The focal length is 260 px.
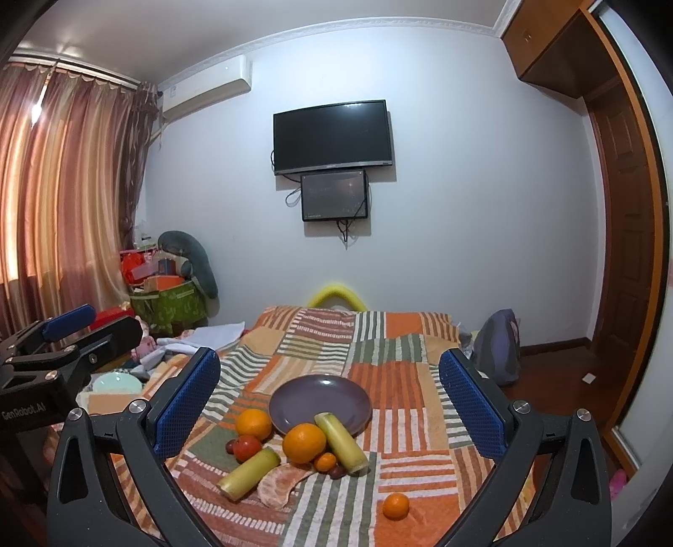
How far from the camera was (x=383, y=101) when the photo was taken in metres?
1.278

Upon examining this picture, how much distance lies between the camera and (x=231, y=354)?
24.97 inches

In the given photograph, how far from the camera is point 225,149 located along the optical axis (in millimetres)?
1622

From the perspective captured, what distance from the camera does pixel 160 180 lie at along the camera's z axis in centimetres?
178.3

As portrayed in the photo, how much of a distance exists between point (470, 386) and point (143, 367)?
41.84 inches

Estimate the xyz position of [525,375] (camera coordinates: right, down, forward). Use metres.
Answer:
(1.249, 0.618, 1.225)

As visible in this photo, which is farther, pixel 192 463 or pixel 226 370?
pixel 226 370

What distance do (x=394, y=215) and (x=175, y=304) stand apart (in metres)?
1.514

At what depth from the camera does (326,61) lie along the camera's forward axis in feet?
4.432

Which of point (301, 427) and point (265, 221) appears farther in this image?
point (265, 221)

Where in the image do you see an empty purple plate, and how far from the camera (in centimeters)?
[320,402], 47.9 centimeters

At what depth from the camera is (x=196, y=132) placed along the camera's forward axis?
1642 mm

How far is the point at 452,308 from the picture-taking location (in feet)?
4.980

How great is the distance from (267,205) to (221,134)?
0.710m

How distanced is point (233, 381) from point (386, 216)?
1.266 m

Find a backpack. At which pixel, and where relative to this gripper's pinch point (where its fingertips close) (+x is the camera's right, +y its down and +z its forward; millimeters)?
(498,349), offset (976, 373, 1106)

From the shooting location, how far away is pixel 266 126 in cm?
153.3

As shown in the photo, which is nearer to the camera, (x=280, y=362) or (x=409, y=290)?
(x=280, y=362)

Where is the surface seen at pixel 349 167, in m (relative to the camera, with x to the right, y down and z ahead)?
(0.121, -0.655, 1.434)
